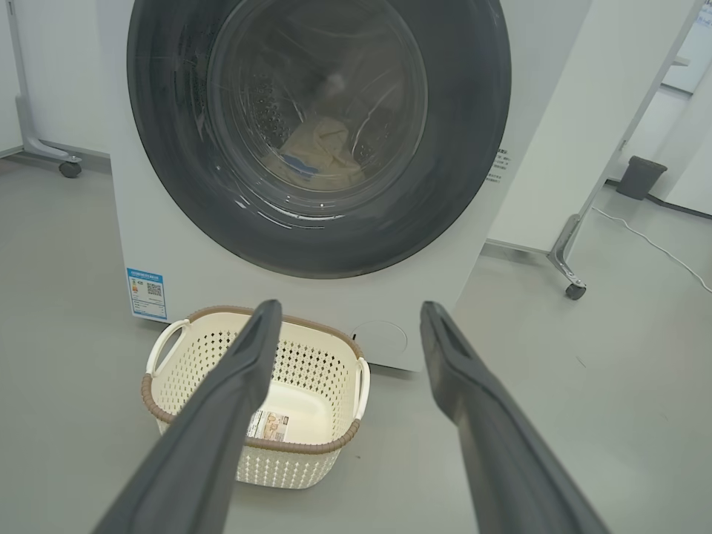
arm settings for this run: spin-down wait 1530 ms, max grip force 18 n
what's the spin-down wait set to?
1530 ms
From the camera's point of view, is the washing machine door near x=320, y=245 more than 1 metre away?
Nope.
Find the distance between the point at x=78, y=362 and the washing machine door near x=320, y=245. (in m)
0.451 metres.
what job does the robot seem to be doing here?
unloading laundry from the washer
How far does the camera sit from the point at x=24, y=358 in m?
0.562 metres.
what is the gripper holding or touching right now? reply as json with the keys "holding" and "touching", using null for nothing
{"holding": null, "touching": null}
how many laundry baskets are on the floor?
just one
